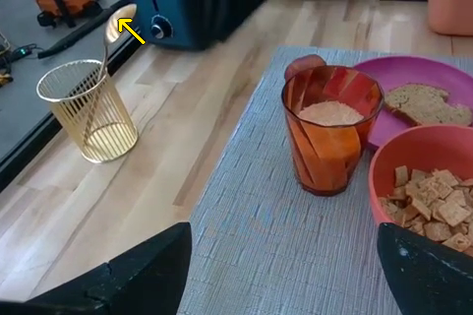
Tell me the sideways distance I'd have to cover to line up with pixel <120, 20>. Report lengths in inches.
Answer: left 6.0
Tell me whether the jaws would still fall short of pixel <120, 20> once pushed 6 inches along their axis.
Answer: Yes
